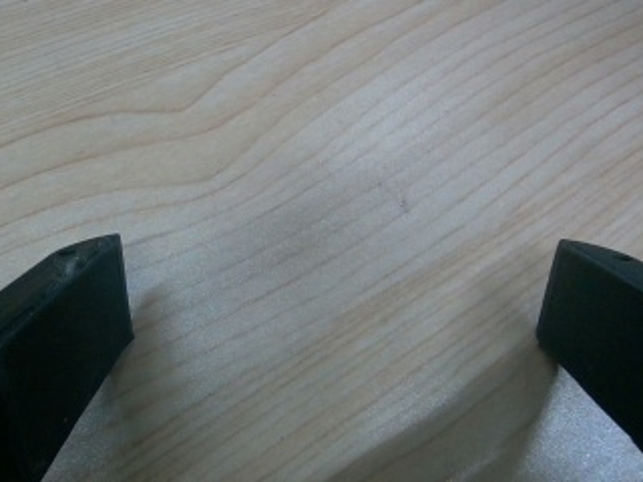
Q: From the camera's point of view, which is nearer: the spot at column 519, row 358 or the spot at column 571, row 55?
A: the spot at column 519, row 358
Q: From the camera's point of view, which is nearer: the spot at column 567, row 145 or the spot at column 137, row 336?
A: the spot at column 137, row 336
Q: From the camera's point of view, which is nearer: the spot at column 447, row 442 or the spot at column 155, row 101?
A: the spot at column 447, row 442
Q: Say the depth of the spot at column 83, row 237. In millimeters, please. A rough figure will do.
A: approximately 103 mm
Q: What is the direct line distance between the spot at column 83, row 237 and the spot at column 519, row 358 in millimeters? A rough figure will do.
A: approximately 105 mm
